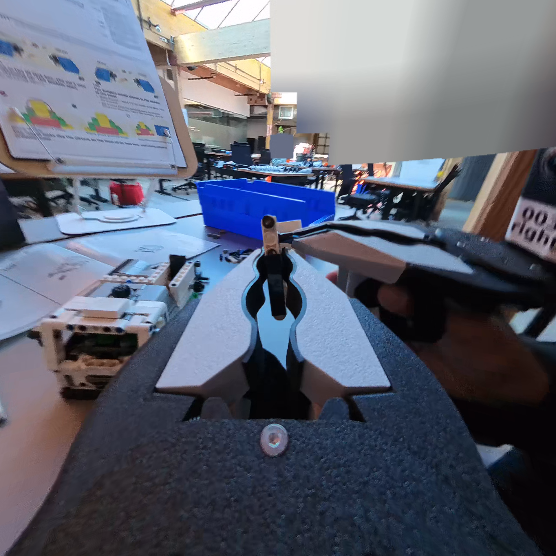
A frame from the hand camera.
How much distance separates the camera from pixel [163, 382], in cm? About 6.5cm
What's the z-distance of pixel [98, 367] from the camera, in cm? About 16.8cm
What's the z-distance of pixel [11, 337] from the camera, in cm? About 22.3cm
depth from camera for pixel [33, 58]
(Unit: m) About 0.392m
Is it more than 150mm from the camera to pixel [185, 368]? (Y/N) N
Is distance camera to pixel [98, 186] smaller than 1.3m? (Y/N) N
